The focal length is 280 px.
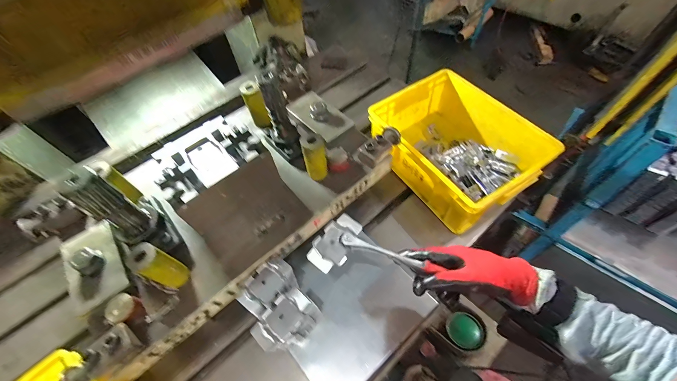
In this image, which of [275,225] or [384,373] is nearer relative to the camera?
[275,225]

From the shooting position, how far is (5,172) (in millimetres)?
650

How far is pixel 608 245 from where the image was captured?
0.883 m

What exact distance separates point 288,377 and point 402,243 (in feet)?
1.104

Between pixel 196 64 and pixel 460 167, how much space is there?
1074mm

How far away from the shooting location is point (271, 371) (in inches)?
20.45

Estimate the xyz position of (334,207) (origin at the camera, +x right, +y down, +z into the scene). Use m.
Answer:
(-0.008, 0.033, 0.554)

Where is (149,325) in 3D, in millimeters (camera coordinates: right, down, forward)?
(-293, 208, 439)

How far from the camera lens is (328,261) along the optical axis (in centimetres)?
42.2

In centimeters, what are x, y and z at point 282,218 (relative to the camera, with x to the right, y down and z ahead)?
(-10.5, 5.2, 53.5)

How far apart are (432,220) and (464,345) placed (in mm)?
270

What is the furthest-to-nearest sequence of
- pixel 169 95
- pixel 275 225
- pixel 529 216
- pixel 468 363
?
pixel 169 95 → pixel 529 216 → pixel 468 363 → pixel 275 225

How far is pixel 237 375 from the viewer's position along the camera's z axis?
51.5 cm

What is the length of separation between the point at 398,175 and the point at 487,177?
0.673 feet

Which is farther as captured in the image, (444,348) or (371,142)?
(444,348)

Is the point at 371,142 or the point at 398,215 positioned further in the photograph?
the point at 398,215

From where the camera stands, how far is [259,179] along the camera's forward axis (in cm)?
55.5

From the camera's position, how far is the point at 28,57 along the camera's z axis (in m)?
0.216

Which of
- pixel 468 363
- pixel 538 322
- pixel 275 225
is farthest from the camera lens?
pixel 468 363

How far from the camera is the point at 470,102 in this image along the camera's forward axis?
725 mm

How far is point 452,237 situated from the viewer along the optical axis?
61.9 cm

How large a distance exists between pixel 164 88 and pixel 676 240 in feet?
6.017

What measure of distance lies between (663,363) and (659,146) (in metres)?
0.505
